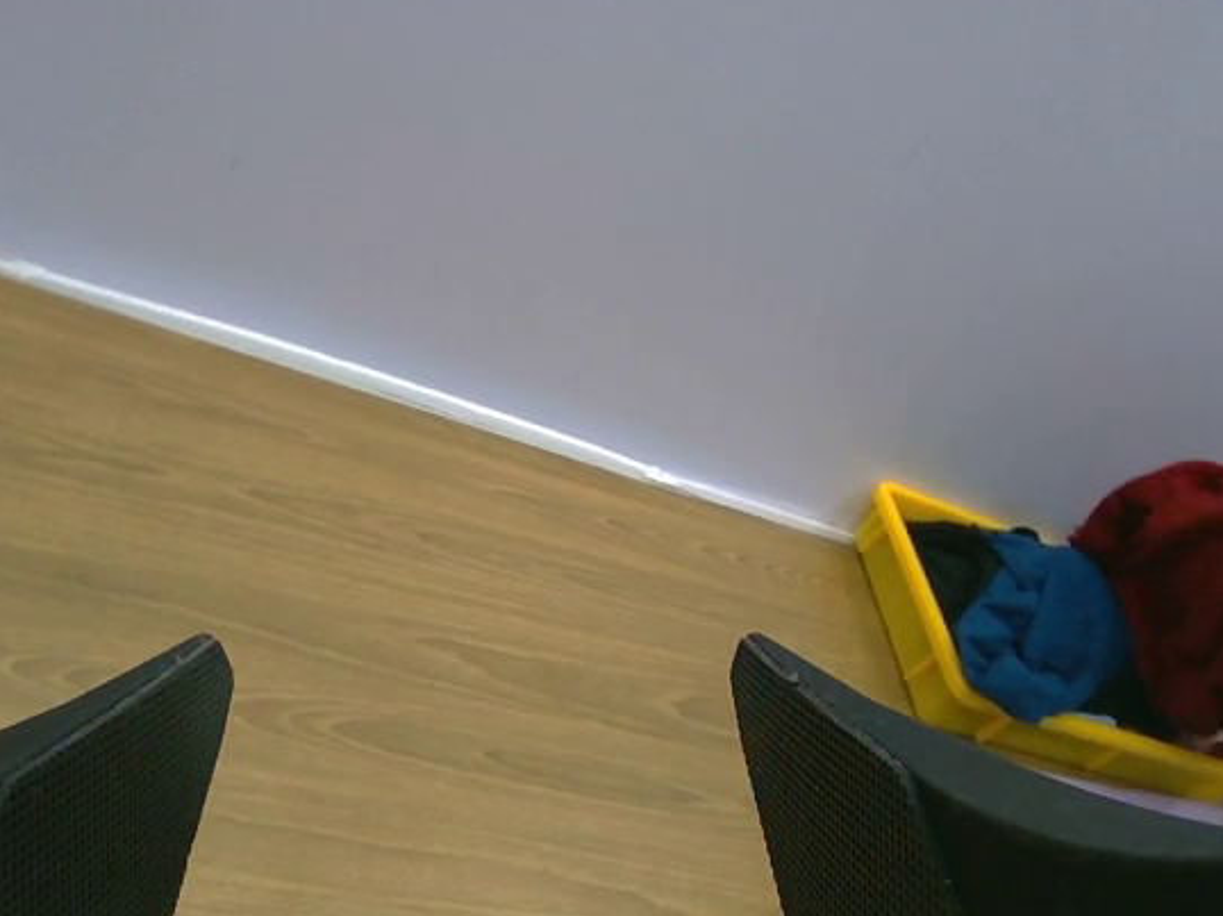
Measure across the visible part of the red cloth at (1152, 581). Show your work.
True size ≈ 19.1 cm
Edge pixels: (1152, 473), (1152, 694)
Apparent size = 694 - 473 = 221 px
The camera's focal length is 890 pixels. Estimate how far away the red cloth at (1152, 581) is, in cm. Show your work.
Distance = focal length · true size / apparent size = 890 · 19.1 / 221 = 76.9 cm
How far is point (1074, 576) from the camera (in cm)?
75.4
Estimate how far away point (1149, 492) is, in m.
0.768
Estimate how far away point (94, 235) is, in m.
0.662
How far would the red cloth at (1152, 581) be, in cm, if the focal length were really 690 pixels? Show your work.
Distance = focal length · true size / apparent size = 690 · 19.1 / 221 = 59.6 cm
